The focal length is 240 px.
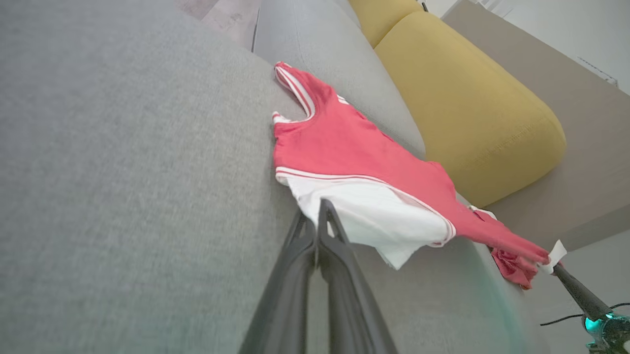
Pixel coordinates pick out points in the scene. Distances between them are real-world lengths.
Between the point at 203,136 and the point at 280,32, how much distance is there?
0.671m

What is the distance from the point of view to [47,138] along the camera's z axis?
0.393 ft

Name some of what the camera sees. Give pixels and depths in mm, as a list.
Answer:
- garment [345, 152]: 233 mm
- white sleeve [373, 216]: 154 mm
- yellow cushion [463, 98]: 838 mm

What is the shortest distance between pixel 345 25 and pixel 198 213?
44.06 inches

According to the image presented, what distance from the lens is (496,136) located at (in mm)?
707

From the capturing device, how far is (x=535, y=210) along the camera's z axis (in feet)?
2.616

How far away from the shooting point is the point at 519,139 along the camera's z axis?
0.678 m

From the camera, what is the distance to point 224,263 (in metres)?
0.143

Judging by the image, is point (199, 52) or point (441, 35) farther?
point (441, 35)

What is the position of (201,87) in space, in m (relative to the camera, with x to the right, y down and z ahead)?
(-0.101, -0.089, 0.212)

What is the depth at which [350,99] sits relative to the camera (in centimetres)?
60.1

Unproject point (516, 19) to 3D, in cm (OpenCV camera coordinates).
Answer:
(125.1, -104.0, 140.8)

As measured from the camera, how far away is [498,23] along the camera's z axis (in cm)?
119.2

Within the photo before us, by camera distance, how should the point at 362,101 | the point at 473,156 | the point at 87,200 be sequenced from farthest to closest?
the point at 473,156
the point at 362,101
the point at 87,200

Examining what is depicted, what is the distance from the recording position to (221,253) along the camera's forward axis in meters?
0.145

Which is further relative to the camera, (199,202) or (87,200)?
(199,202)

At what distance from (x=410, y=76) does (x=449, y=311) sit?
111.0 centimetres

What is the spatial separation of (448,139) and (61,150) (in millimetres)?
930
